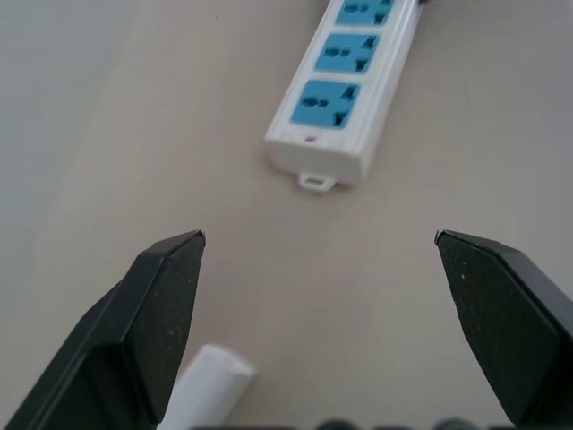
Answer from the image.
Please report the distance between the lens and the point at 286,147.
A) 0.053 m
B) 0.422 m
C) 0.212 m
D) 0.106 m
C

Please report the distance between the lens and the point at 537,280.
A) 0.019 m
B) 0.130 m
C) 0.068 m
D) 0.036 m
C

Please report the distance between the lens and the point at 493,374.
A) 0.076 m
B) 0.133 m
A

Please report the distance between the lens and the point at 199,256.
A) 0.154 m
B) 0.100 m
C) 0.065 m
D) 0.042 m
B

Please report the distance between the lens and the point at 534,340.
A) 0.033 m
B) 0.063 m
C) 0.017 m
B

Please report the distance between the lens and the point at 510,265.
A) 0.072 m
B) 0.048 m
A

